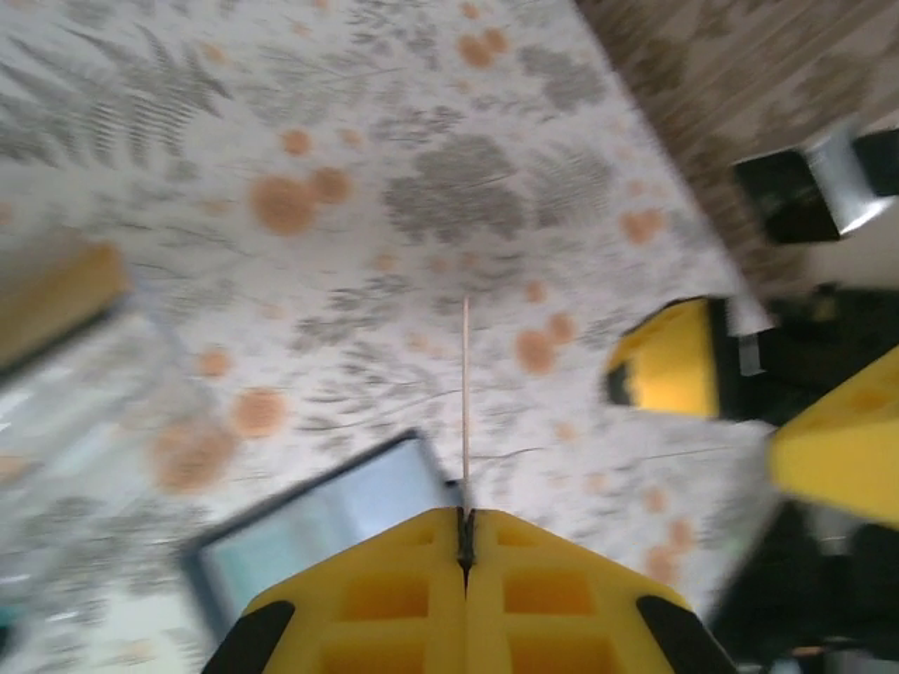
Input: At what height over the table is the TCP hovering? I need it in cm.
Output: around 24.1 cm
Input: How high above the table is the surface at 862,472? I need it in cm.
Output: around 25.6 cm
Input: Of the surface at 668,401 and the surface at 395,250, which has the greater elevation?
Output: the surface at 668,401
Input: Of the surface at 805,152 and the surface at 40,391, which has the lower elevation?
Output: the surface at 40,391
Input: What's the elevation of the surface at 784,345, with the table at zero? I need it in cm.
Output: around 20.5 cm
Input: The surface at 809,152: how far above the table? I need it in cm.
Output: around 25.7 cm
